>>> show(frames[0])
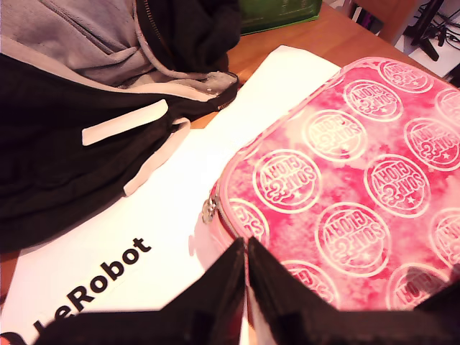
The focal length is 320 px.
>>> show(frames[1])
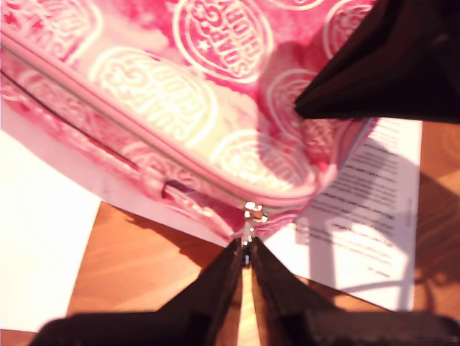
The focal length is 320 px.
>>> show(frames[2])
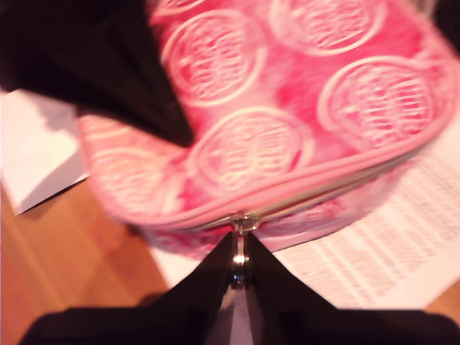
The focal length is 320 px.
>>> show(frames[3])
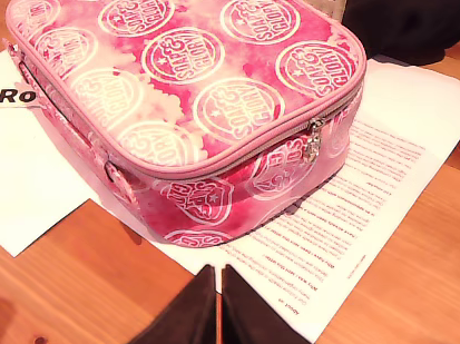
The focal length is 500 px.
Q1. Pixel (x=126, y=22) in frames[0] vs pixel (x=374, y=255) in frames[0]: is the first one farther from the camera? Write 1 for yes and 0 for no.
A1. 1

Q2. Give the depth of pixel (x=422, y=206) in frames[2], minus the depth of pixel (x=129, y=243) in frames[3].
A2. -12.2 cm

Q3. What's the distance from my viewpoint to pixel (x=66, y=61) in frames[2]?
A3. 13.8 cm

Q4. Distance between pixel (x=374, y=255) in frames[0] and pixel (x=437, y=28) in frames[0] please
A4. 118.1 cm

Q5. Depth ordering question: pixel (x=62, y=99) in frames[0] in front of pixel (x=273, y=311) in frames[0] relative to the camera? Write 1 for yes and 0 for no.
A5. 0

